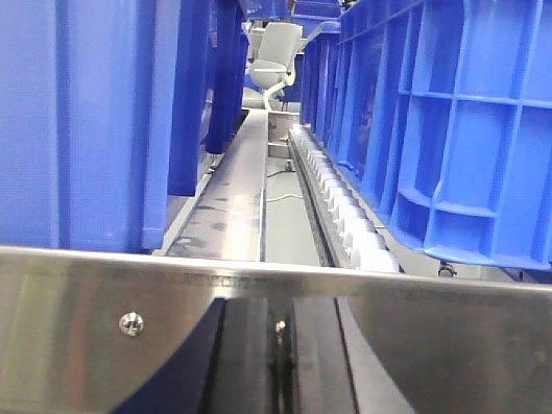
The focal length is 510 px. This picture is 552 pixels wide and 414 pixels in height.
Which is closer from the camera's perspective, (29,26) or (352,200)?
(29,26)

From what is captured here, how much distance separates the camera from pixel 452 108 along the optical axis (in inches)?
9.70

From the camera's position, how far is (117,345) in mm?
208

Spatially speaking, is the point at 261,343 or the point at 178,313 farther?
the point at 178,313

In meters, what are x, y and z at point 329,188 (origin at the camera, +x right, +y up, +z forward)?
(0.050, 0.018, 0.495)

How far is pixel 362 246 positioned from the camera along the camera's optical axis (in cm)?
32.0

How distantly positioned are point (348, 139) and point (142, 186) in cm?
31.4

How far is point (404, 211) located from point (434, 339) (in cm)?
9.3

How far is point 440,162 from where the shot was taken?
25.5 centimetres

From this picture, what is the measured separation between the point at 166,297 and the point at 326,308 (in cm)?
12.4

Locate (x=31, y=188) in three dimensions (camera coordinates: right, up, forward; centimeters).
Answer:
(-10.4, 0.8, 22.0)

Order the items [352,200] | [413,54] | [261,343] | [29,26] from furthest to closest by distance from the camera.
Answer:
[352,200], [413,54], [29,26], [261,343]

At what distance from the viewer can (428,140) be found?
0.264 meters

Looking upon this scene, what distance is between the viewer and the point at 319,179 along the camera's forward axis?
552 millimetres

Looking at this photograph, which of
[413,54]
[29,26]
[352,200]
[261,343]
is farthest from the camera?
[352,200]

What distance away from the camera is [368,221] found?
0.378 meters

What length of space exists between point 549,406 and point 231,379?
0.607ft

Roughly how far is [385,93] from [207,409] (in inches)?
12.36

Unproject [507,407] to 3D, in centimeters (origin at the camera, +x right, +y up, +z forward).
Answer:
(9.2, -8.0, 21.5)

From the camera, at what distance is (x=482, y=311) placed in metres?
0.212

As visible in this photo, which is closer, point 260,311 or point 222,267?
point 260,311

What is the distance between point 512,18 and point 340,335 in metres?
0.198

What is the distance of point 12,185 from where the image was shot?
0.221m
